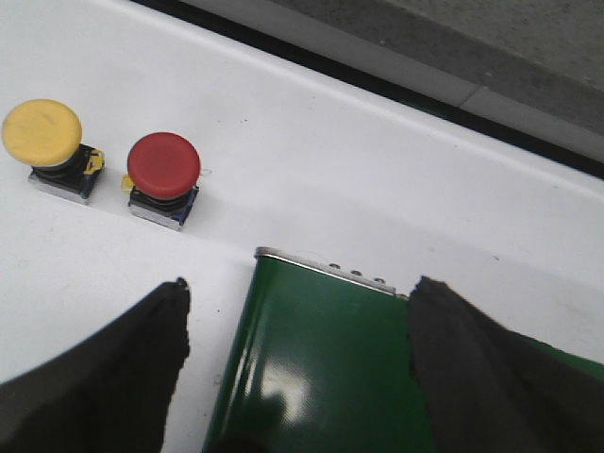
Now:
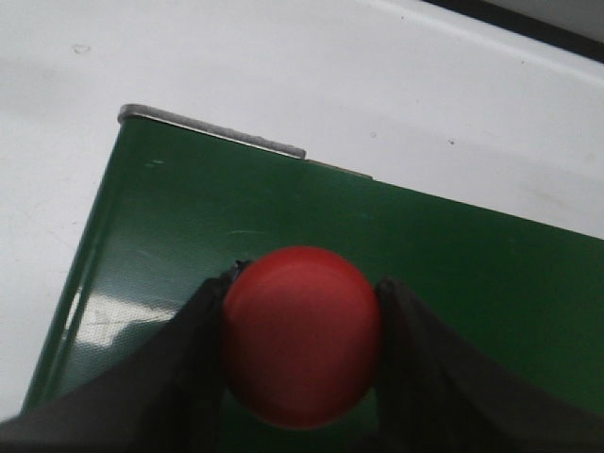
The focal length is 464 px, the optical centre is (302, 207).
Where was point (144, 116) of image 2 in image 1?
[274, 257]
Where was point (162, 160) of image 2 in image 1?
[290, 294]
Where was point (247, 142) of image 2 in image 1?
[352, 281]
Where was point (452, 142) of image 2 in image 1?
[497, 259]
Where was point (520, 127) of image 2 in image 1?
[554, 247]
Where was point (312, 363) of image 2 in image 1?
out of view
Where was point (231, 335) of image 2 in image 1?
on the gripper
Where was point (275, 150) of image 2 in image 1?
[372, 287]
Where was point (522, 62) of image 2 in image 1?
[556, 188]
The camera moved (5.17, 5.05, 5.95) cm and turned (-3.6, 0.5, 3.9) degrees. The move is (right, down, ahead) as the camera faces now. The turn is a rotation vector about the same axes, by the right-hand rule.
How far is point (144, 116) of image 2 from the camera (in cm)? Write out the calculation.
Match in image 1: (274, 257)
Lens distortion: small
Without the rotation = (274, 257) rotated by (3.6, -0.5, -3.9) degrees = (273, 230)
Shift in x = 273 - 144 = 129 px
Pixels from centre = 273 - 302 = -29 px
Depth = (focal length · move right - pixels from centre · move ahead) / shift = (464 · 5.17 - (-29) · 5.95) / 129 = (2398.88 - (-172.55)) / 129 = 2571.43 / 129 = 19.9 cm
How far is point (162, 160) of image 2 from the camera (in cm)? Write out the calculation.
Match in image 1: (290, 294)
Lens distortion: small
Without the rotation = (290, 294) rotated by (3.6, -0.5, -3.9) degrees = (291, 265)
Shift in x = 291 - 162 = 129 px
Pixels from centre = 291 - 302 = -11 px
Depth = (focal length · move right - pixels from centre · move ahead) / shift = (464 · 5.17 - (-11) · 5.95) / 129 = (2398.88 - (-65.45)) / 129 = 2464.33 / 129 = 19.1 cm
